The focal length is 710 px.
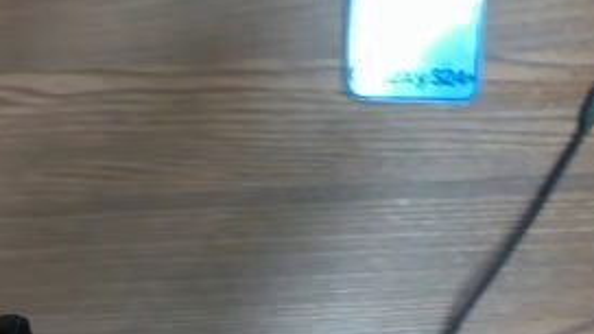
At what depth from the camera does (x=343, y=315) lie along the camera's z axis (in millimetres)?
425

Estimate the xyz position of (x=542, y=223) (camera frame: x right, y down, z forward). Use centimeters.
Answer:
(14.7, 3.4, 41.5)

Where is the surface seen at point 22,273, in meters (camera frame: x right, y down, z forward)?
(-0.151, 0.058, 0.422)

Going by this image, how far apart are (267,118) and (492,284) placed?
0.166 metres

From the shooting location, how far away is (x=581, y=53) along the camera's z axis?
398mm

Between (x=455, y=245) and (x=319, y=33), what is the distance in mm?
147

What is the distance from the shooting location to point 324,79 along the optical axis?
40.2 cm

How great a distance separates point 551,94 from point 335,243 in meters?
0.154

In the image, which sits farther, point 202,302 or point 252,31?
point 202,302

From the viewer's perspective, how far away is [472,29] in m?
0.390

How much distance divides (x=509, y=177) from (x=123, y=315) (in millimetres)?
236

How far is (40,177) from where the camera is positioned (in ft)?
1.353

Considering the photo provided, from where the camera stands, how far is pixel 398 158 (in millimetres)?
409

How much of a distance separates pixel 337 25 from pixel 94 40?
0.133 meters

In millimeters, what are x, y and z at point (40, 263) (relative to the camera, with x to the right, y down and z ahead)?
(-141, 52, 421)

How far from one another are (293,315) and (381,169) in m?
0.099

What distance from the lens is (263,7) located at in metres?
0.396

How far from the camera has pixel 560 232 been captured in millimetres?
416

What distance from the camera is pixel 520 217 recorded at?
0.414 m
